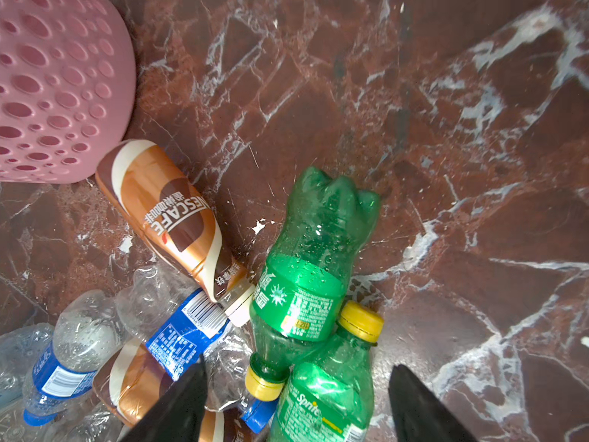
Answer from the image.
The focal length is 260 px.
### In the wrist image, what vertical offset does the orange-brown bottle at (158, 201) have from the end effector's pointing axis? Answer in centimetres.
up 1.8 cm

### How much more forward travel do the fingers need to be level with the orange-brown bottle at (158, 201)?
[A] 6.1 cm
[B] 12.1 cm
B

### Moving forward 10 cm along where it's aimed, does the hand stay short of the dark blue label at (179, 342)?
[A] No
[B] Yes
A

### Lateral shift needed to align the end effector with the orange-brown bottle at (158, 201)?
[A] right 10.0 cm
[B] left 10.0 cm
B

### Gripper aimed at the dark blue label at (179, 342), within 5 cm?
[A] No
[B] Yes
A

